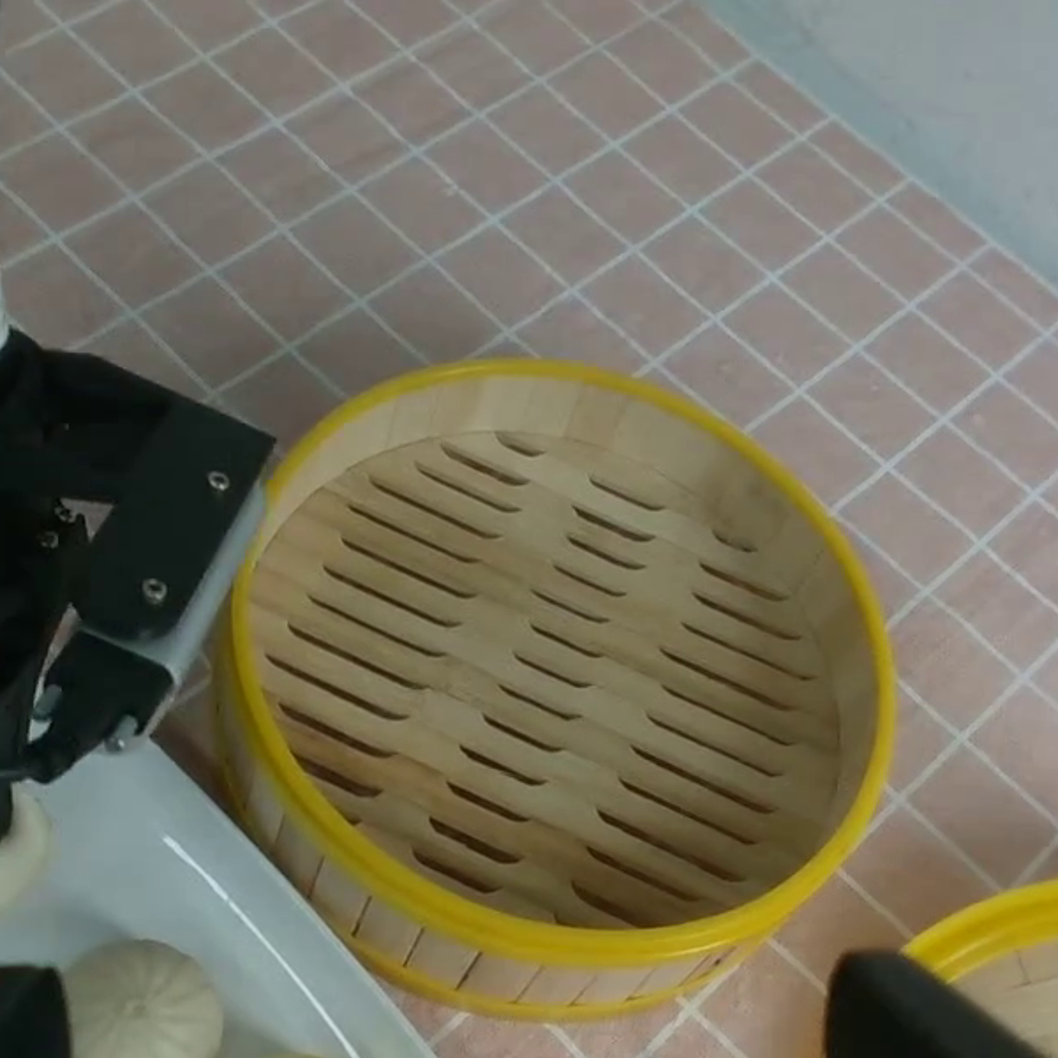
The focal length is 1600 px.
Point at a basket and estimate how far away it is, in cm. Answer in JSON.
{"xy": [559, 663], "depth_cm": 56.3}
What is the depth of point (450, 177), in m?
0.723
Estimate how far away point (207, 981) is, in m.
0.489
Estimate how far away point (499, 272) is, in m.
0.696
